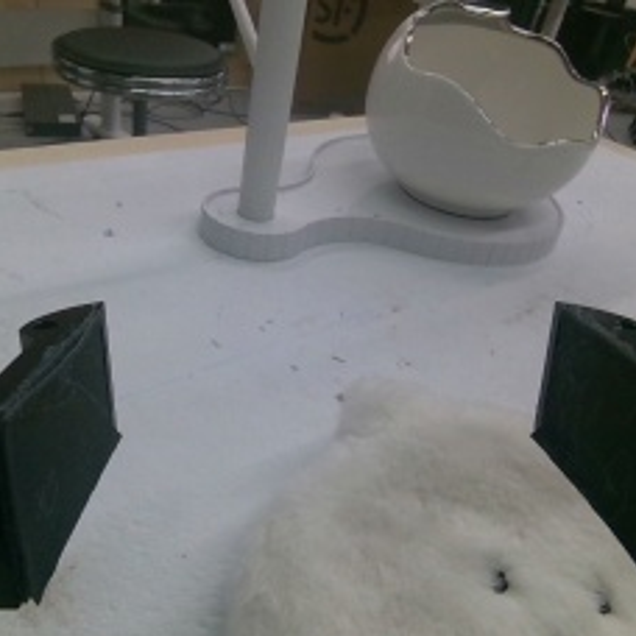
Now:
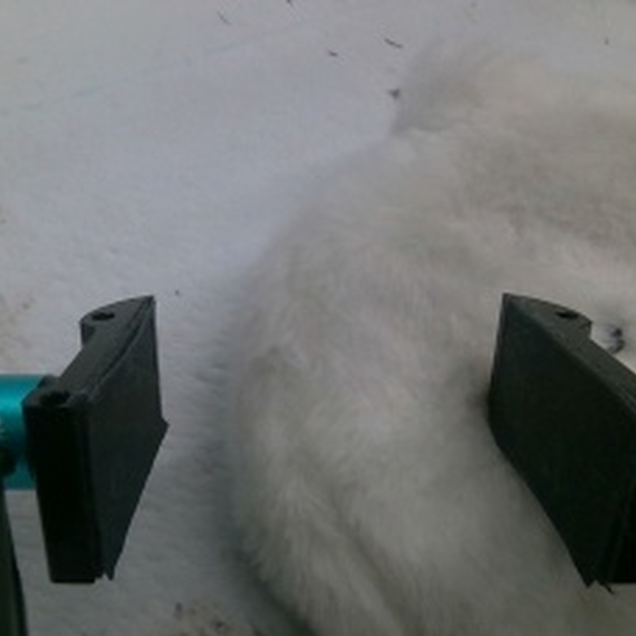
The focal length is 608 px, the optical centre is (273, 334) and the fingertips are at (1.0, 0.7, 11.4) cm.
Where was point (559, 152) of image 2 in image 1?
[446, 450]
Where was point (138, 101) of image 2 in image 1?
[153, 407]
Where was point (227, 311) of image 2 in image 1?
[220, 570]
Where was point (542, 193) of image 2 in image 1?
[437, 478]
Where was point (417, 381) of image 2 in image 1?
[358, 612]
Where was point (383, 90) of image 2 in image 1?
[331, 395]
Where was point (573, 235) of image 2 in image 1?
[461, 506]
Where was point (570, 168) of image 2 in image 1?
[454, 461]
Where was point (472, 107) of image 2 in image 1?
[387, 421]
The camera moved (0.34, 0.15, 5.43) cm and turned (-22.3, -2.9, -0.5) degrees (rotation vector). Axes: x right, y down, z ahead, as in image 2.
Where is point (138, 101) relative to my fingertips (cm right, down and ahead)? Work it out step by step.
Match in image 1: (153, 407)
Lens distortion: small
With the camera's turn undone = (153, 407) rotated by (22.3, 2.9, 0.5) degrees = (182, 165)
Parallax in y = 165 - 101 = 64 px
Pixels from centre = 165 - 334 = -169 px
Depth = (focal length * move down - pixels from centre * move ahead) / parallax = (608 * 0.15 - (-169) * 5.43) / 64 = (91.2 - (-917.67)) / 64 = 1008.87 / 64 = 15.8 cm
Right of the camera = (x - centre x) * depth / focal length = (138 - 273) * 15.8 / 608 = -3.5 cm
Down from the camera = (y - centre y) * depth / focal length = (101 - 334) * 15.8 / 608 = -6.1 cm
From the fingertips = (right, down, depth) - fingertips = (-3.5, -6.1, 15.8) - (1.0, 0.7, 11.4) = (-4.5, -6.8, 4.4) cm
Between the fingers? no
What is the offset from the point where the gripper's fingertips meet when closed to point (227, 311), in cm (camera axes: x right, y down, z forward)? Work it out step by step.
Match in image 1: (220, 570)
Lens distortion: small
With the camera's turn undone = (220, 570) rotated by (22.3, 2.9, 0.5) degrees = (253, 322)
Parallax in x = 253 - 227 = 26 px
Pixels from centre = 253 - 273 = -20 px
Depth = (focal length * move right - pixels from centre * move ahead) / parallax = (608 * 0.34 - (-20) * 5.43) / 26 = (206.72 - (-108.6)) / 26 = 315.32 / 26 = 12.1 cm
Right of the camera = (x - centre x) * depth / focal length = (227 - 273) * 12.1 / 608 = -0.9 cm
Down from the camera = (y - centre y) * depth / focal length = (311 - 334) * 12.1 / 608 = -0.5 cm
From the fingertips = (right, down, depth) - fingertips = (-0.9, -0.5, 12.1) - (1.0, 0.7, 11.4) = (-1.9, -1.2, 0.7) cm
Between the fingers? maybe
